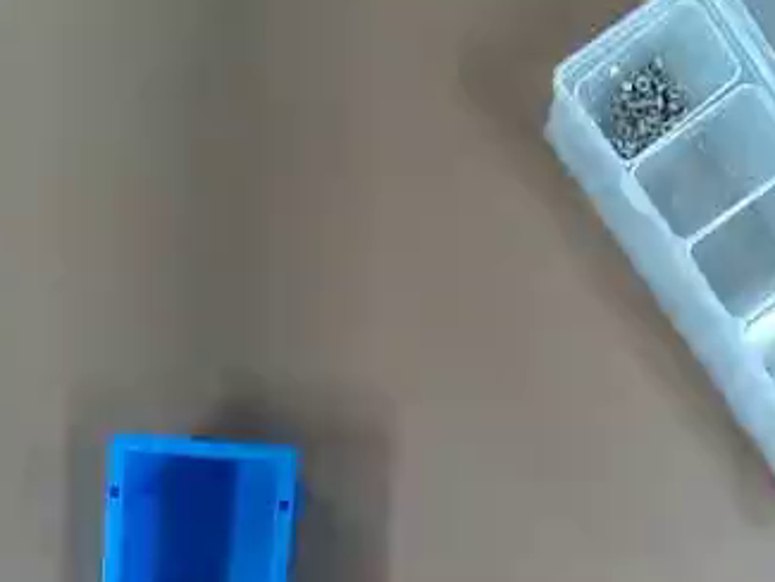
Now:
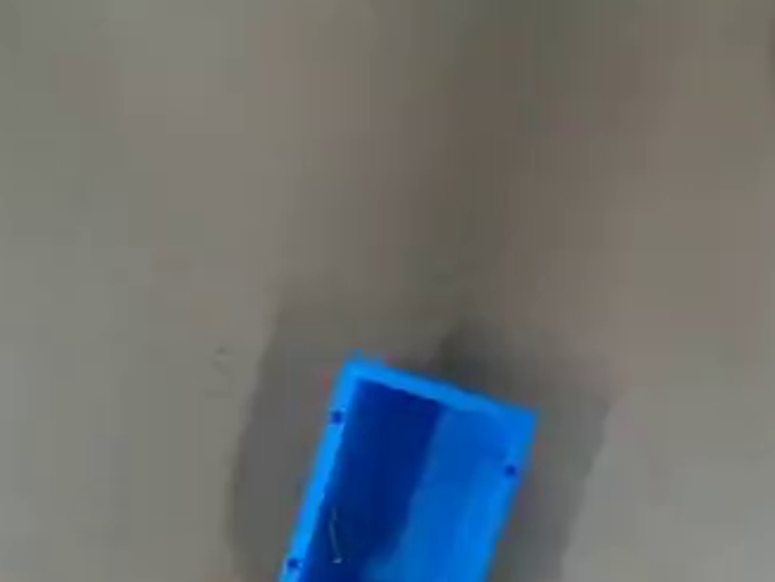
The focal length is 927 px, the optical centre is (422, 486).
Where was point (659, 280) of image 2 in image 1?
[406, 304]
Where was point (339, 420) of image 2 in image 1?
[117, 494]
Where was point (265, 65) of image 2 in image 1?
[8, 196]
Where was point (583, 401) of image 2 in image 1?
[364, 430]
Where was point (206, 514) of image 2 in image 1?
out of view
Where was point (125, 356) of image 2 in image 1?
out of view
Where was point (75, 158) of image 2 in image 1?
out of view
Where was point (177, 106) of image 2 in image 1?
out of view
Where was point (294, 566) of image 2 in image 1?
out of view
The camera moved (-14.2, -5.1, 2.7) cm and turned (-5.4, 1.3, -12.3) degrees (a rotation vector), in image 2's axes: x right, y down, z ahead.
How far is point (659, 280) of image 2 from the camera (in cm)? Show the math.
Same point in image 1: (406, 304)
Lens distortion: small
With the camera's turn undone = (406, 304) rotated by (5.4, -1.3, 12.3) degrees = (434, 210)
Parallax in x = 434 - 659 = -225 px
Pixels from centre = 434 - 422 = 12 px
Depth = (focal length * move right - pixels from centre * move ahead) / parallax = (927 * (-14.2) - 12 * 2.7) / (-225) = (-13163.4 - 32.4) / (-225) = -13195.8 / (-225) = 58.6 cm
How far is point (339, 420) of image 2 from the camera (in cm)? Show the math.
Same point in image 1: (117, 494)
Lens distortion: small
With the camera's turn undone = (117, 494) rotated by (5.4, -1.3, 12.3) degrees = (106, 338)
Parallax in x = 106 - 339 = -233 px
Pixels from centre = 106 - 422 = -316 px
Depth = (focal length * move right - pixels from centre * move ahead) / parallax = (927 * (-14.2) - (-316) * 2.7) / (-233) = (-13163.4 - (-853.2)) / (-233) = -12310.2 / (-233) = 52.8 cm
